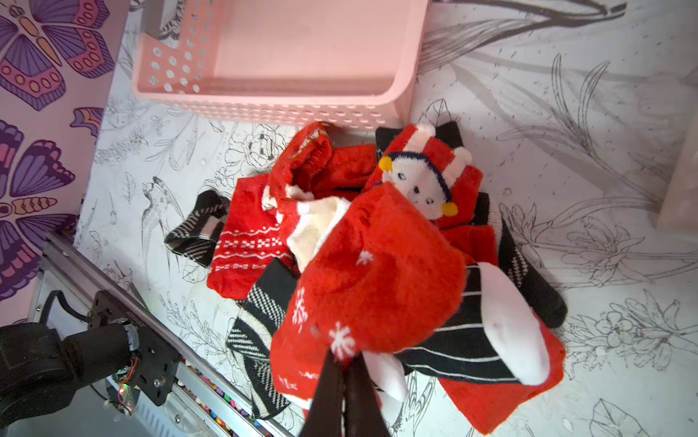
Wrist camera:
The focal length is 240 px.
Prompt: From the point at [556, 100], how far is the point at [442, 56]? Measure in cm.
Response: About 9.7 centimetres

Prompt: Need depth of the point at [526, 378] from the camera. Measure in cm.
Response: About 13.8 centimetres

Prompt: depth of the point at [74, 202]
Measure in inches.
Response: About 19.6 inches

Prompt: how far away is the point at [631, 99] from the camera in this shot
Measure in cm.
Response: About 17.5 centimetres

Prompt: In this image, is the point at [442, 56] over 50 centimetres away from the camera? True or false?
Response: False

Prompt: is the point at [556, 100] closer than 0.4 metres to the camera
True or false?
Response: True

